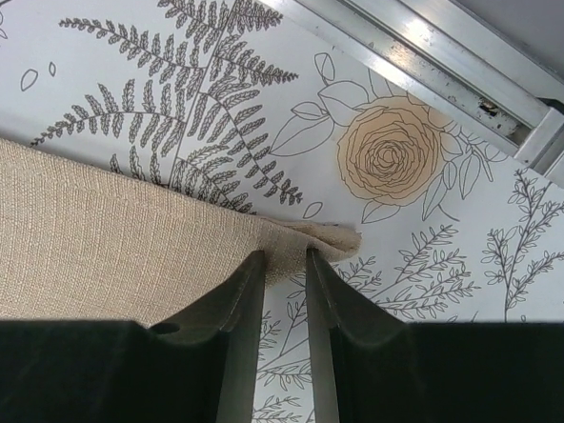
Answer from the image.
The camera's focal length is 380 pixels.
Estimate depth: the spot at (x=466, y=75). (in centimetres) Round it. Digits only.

14

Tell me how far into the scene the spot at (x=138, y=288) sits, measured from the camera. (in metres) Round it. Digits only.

0.15

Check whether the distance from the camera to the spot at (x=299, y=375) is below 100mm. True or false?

False

